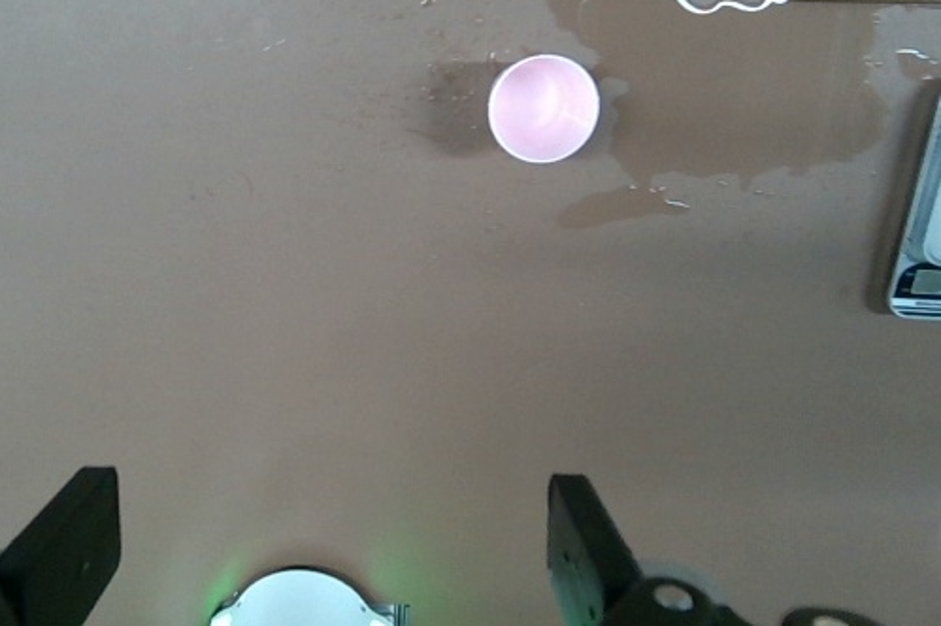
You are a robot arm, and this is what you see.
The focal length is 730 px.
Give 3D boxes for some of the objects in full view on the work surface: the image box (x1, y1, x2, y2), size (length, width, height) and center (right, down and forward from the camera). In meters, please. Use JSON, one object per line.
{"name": "pink cup", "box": [488, 55, 600, 164], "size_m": [0.076, 0.075, 0.072], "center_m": [0.050, -0.161, 0.561]}

